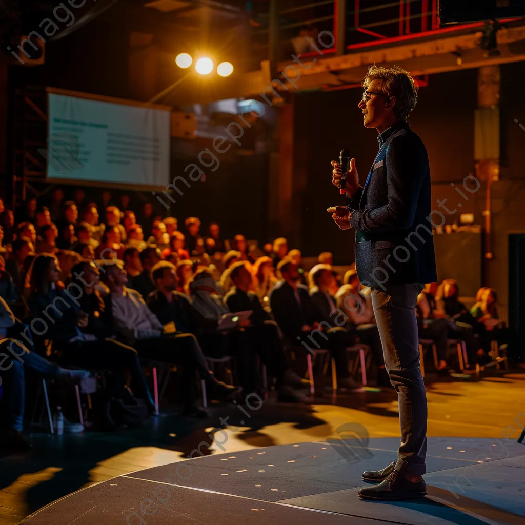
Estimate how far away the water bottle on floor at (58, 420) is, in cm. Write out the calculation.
Endpoints: (59, 406), (58, 435)
Real size ≈ 19.4 cm
Size in pixels = √((59 − 58)² + (435 − 406)²) = 29 px
Focal length ≈ 790 px
Distance from the camera = focal length × real size / size in pixels = 790 × 19.4 / 29 = 528.5 cm
